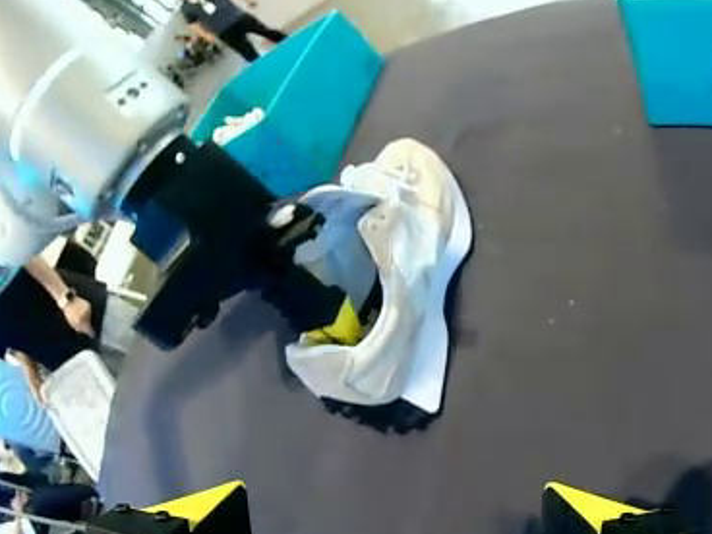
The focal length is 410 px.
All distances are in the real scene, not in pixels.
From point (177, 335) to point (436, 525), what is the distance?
22.8cm

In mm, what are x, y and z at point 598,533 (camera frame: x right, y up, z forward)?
(52, -55, 62)

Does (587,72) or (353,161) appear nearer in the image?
(587,72)

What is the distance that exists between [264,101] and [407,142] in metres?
0.57

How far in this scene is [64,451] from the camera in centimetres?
248.2

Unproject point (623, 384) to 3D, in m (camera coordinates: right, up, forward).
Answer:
(0.181, -0.073, 0.224)

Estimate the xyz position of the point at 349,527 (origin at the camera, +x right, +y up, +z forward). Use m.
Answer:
(-0.010, -0.222, 0.300)

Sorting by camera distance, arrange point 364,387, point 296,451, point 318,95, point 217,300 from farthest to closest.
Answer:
1. point 318,95
2. point 296,451
3. point 364,387
4. point 217,300

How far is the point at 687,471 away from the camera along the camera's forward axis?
0.545 ft

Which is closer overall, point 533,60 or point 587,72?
point 587,72

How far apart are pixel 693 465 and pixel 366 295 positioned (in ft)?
0.92

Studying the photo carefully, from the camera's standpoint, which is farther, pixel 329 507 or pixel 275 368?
pixel 275 368

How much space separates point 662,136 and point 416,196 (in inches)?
9.61

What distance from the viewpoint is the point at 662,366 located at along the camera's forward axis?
0.21 meters

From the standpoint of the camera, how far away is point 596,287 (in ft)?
0.89

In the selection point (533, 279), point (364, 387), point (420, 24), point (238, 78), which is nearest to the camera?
point (364, 387)

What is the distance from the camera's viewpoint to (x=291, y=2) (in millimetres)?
4840

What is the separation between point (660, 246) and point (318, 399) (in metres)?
0.34

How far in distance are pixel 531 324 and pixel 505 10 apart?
2.66m

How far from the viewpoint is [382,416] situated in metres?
0.34

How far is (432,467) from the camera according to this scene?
28.4 cm

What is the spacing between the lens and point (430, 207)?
1.155ft

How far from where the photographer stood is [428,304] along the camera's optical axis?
32.3cm
